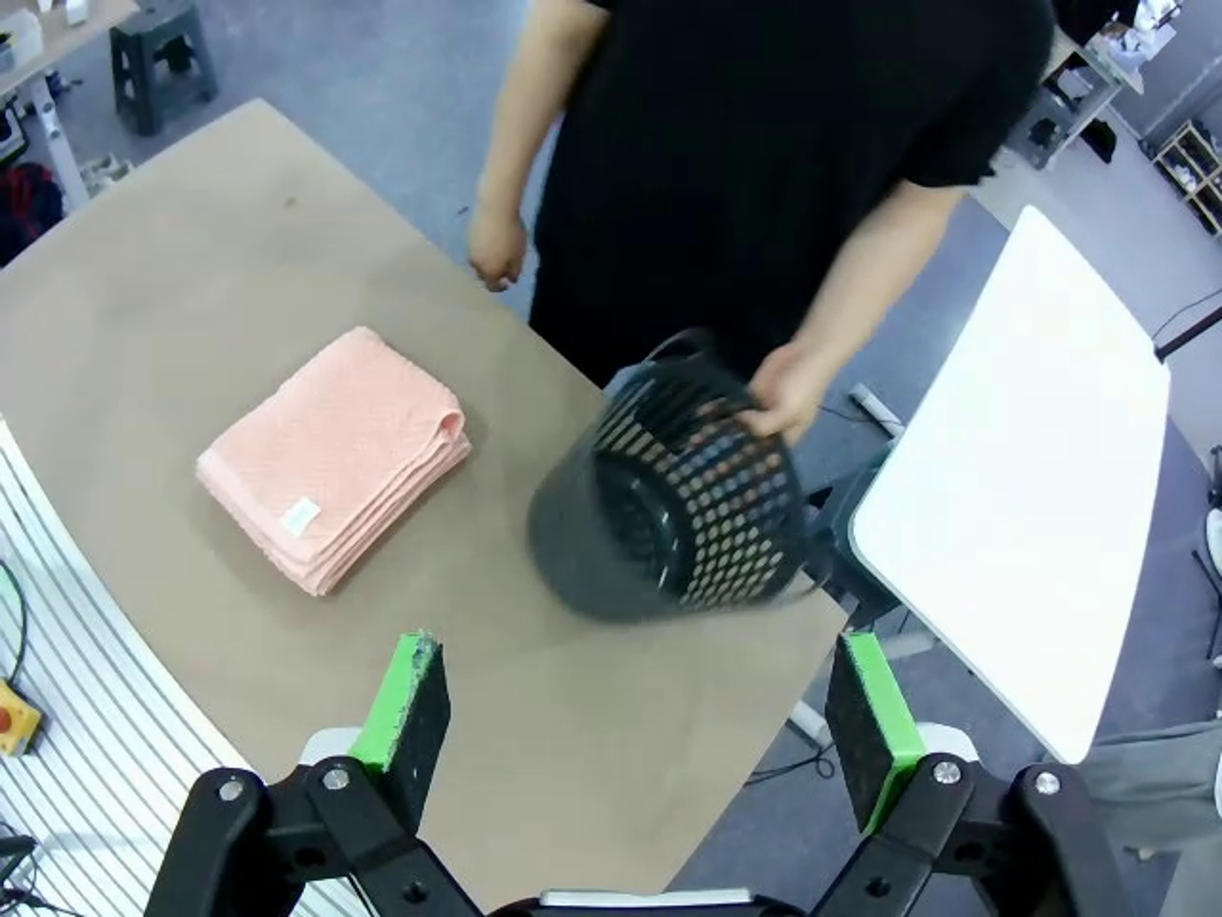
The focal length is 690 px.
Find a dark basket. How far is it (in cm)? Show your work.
Location: (669, 514)
Endpoints: (570, 602), (756, 438)
Span in the image = sqrt((756 - 570)**2 + (602 - 438)**2) = 248 px
Actual span ~ 25.9 cm
Distance = focal length * actual span / span in the image = 690 * 25.9 / 248 = 72.1 cm
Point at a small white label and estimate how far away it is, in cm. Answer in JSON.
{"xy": [302, 511], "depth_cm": 65.1}
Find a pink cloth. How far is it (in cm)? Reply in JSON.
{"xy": [316, 472], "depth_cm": 67.0}
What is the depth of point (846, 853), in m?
1.617
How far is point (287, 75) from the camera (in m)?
2.033
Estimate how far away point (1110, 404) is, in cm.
122.0
